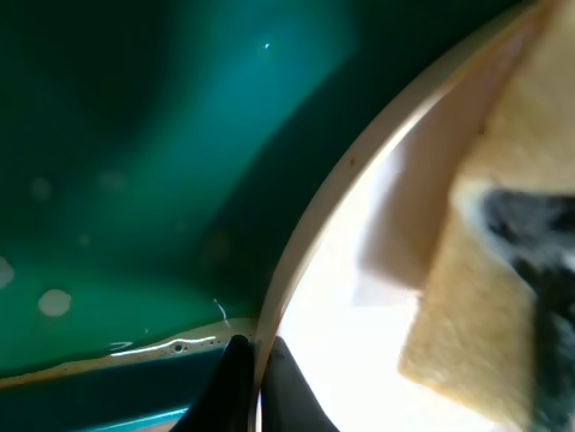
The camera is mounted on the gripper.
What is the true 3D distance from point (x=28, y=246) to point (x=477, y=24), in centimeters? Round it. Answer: Straight line: 10 centimeters.
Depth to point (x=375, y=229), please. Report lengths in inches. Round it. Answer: Point (x=375, y=229) sits about 4 inches away.
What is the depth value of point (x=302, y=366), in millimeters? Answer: The depth is 105 millimeters.
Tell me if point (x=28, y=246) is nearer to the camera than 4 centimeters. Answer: No.
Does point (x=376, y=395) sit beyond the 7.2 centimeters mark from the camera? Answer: Yes.
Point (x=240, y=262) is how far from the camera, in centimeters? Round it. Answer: Looks like 10 centimeters.
